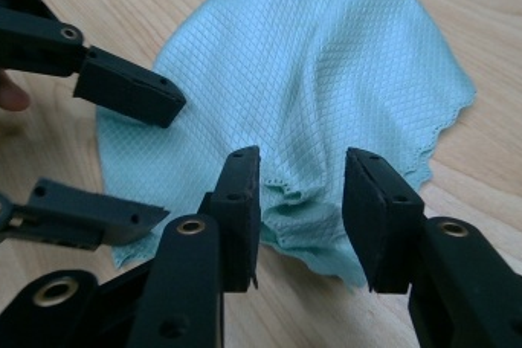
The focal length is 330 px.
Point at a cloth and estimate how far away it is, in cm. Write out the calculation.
Pixel: (319, 74)
Edges: (98, 134), (438, 134)
Span in the image = 438 - 98 = 340 px
True span ≈ 14.9 cm
Depth = focal length * true span / span in the image = 330 * 14.9 / 340 = 14.5 cm
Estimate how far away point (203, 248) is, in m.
0.061
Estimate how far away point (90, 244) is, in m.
0.102
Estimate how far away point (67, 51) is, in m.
0.119
